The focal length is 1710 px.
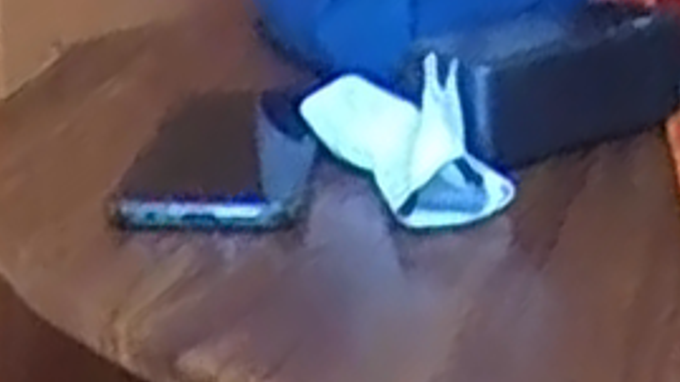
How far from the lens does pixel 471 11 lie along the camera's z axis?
35.76 inches

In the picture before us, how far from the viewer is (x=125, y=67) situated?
92.1cm

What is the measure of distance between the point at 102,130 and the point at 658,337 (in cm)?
32.1

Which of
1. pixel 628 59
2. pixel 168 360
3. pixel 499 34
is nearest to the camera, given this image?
pixel 168 360

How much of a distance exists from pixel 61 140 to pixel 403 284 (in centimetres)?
20.6

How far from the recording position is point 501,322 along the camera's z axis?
63.3 centimetres

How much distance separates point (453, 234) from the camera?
0.67 m

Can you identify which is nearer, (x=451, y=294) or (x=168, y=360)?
(x=168, y=360)

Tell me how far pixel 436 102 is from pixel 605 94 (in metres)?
0.14

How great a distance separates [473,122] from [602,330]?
140 millimetres

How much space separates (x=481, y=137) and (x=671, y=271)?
117 millimetres

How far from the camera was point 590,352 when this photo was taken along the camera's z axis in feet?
1.97

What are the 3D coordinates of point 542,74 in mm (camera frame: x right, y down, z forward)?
(98, -56, 822)

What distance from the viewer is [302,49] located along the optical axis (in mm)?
942

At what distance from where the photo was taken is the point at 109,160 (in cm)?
77.9

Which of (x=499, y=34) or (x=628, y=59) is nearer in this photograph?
(x=628, y=59)

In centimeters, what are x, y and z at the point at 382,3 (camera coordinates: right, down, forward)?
(2.3, -9.9, 90.0)

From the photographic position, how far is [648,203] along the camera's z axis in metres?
0.72

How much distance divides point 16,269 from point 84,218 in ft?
0.15

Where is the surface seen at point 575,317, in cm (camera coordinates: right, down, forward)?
(8.6, 4.6, 62.8)

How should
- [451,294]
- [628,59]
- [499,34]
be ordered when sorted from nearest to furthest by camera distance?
1. [451,294]
2. [628,59]
3. [499,34]

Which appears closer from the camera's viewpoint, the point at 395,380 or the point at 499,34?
the point at 395,380

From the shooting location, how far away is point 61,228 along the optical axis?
0.70m
